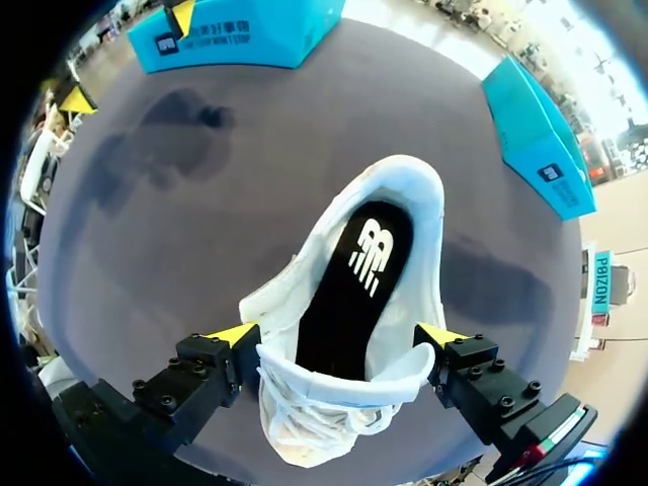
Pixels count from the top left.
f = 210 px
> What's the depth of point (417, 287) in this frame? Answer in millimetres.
147
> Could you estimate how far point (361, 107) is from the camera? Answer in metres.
0.247
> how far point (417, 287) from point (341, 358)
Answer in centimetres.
8.6
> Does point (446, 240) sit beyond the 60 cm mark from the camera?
No
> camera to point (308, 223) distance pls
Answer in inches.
8.4
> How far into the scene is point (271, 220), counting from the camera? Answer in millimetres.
207
